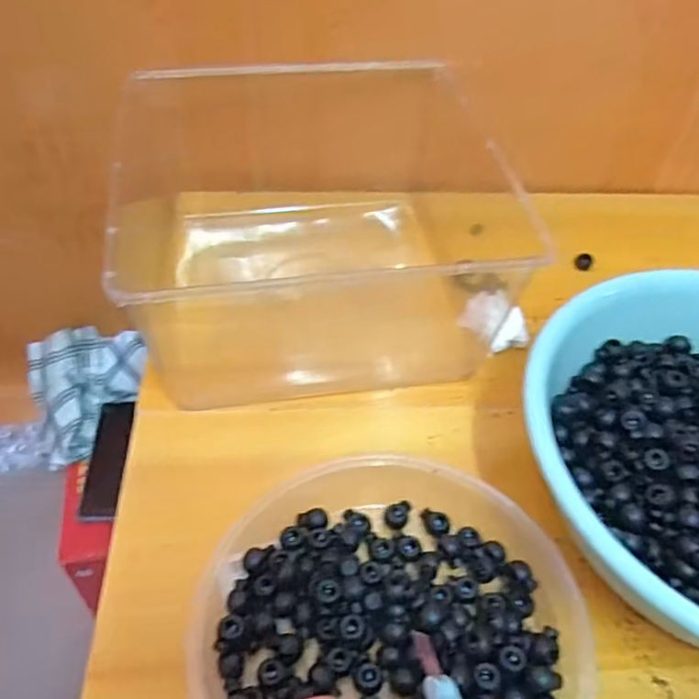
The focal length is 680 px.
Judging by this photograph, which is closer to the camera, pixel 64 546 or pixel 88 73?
pixel 88 73

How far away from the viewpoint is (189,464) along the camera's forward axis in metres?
0.488

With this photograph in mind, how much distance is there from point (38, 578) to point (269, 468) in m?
0.700

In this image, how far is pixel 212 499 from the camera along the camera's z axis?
483mm

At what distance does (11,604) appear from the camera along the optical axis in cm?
98.9

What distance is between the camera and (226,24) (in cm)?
63.3

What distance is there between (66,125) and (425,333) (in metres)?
0.431

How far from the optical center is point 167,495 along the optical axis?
0.472 m

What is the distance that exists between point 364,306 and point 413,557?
24.9 cm

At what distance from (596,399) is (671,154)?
37.8 centimetres

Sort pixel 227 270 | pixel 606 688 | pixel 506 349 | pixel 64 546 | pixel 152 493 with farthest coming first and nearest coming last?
1. pixel 64 546
2. pixel 227 270
3. pixel 506 349
4. pixel 152 493
5. pixel 606 688

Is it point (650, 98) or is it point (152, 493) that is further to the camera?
point (650, 98)

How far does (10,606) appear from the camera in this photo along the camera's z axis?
0.988 m

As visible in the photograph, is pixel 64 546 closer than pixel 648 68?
No

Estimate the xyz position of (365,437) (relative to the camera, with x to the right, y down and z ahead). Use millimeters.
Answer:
(13, 69, 535)

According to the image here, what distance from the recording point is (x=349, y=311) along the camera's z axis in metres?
0.619

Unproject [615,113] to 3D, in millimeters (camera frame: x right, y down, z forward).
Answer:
(268, -238, 683)

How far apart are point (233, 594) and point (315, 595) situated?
1.99 inches

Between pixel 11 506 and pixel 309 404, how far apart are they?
28.42 inches

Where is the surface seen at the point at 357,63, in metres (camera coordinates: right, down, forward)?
(0.008, -0.275, 0.653)

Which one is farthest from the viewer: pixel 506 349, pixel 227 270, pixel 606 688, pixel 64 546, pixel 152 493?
pixel 64 546

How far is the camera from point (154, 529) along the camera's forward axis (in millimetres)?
458

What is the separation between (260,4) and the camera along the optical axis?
62.6cm
